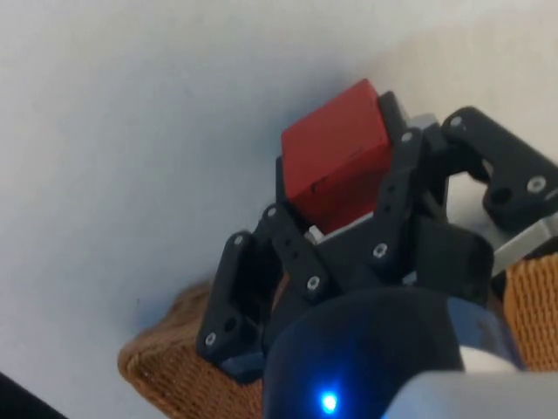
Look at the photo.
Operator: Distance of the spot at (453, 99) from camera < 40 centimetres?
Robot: yes
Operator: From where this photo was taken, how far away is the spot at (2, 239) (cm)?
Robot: 38.0
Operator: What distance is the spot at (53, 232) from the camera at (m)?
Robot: 0.375
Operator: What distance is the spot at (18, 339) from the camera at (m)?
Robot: 0.471
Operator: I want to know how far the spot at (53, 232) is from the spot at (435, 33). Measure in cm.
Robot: 27.9
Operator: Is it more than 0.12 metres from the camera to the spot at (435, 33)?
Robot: yes
